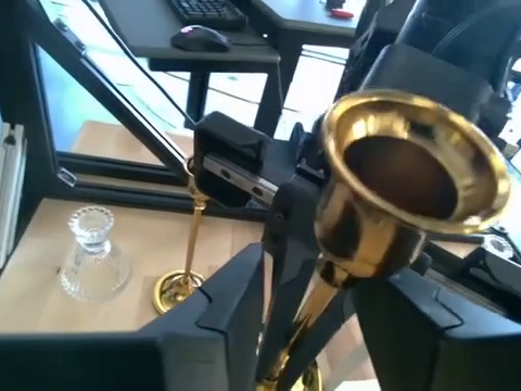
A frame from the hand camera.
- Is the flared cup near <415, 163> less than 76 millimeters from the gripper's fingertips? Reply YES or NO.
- YES.
